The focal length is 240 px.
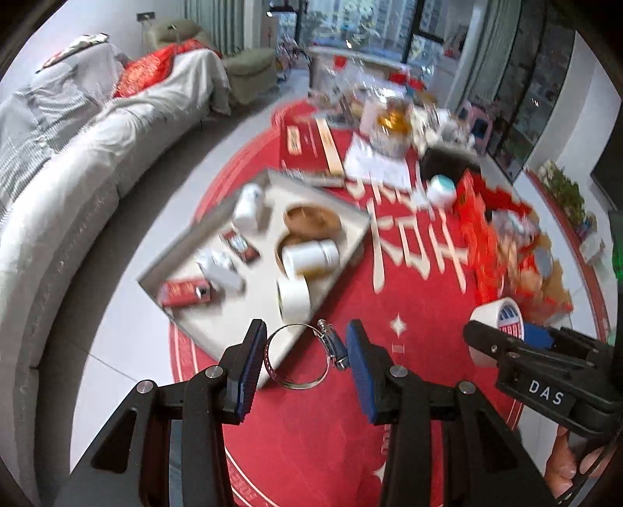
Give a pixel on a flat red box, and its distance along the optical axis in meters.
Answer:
(301, 144), 0.478 meters

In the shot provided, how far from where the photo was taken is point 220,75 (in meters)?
1.073

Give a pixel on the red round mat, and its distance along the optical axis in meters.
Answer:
(409,296), 0.320 meters

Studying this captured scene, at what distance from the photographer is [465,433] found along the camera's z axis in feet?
0.146

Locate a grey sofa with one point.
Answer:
(78, 155)

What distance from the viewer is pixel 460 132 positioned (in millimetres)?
432

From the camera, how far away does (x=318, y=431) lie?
217 mm

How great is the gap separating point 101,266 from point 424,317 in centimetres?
113.4

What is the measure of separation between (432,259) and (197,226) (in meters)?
0.374

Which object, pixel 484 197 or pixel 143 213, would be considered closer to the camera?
pixel 484 197

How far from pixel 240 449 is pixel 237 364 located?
20.5 cm

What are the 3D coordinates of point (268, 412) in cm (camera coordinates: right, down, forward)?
(-4.1, 16.0, 22.5)

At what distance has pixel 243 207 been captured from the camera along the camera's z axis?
329 mm

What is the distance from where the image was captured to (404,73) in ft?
8.215

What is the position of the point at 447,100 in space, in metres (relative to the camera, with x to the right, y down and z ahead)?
(1.578, -1.840, 1.833)

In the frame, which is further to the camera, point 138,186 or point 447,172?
point 138,186

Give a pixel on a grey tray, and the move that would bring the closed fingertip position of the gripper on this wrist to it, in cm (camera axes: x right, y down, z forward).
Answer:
[194,327], offset (-13.7, 4.0, 13.5)

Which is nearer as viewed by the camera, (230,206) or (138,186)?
(230,206)

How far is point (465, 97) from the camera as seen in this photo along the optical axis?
1625 mm

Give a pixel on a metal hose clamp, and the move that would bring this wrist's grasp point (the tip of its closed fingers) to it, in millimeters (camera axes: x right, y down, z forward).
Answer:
(300, 357), offset (-7, 70, 133)

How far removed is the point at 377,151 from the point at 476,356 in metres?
0.521

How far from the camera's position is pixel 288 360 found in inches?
10.24
